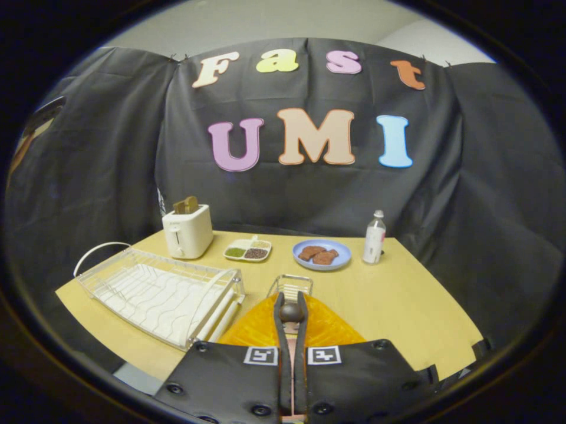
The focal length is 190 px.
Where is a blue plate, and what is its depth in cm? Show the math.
Position in the image: (342, 259)
Endpoints: (293, 254), (351, 254)
Apparent size = 351 − 293 = 58 px
Actual size ≈ 20.0 cm
Distance = focal length × actual size ÷ apparent size = 190 × 20.0 ÷ 58 = 65.5 cm
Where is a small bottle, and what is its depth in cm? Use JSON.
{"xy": [375, 228], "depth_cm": 57.0}
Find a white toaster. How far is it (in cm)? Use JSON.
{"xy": [187, 227], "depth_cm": 56.8}
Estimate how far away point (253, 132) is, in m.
0.850
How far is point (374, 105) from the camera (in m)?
0.728
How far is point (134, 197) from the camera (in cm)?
83.0
